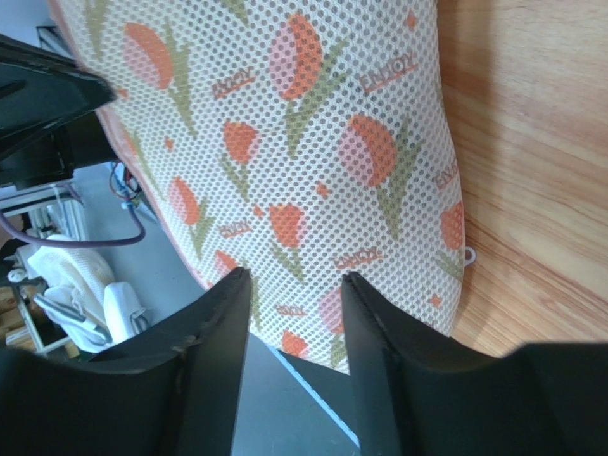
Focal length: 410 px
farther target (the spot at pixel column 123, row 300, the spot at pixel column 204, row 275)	the spot at pixel column 123, row 300
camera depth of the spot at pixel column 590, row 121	6 inches
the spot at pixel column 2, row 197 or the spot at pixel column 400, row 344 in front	the spot at pixel column 400, row 344
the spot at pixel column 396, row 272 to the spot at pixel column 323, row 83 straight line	3 inches
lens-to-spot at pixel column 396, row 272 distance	7 inches
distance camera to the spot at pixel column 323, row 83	6 inches
